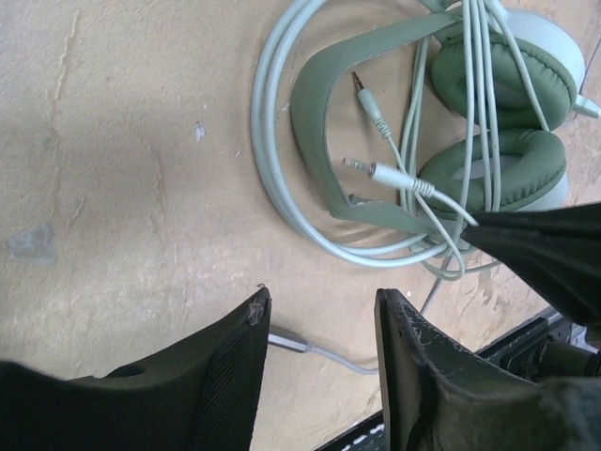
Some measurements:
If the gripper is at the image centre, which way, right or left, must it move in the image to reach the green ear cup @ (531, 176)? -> right
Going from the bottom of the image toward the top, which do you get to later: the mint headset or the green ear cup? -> the mint headset
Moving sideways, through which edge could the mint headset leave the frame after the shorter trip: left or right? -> right
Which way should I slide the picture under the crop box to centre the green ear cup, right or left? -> left
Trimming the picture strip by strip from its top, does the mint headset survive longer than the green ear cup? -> no
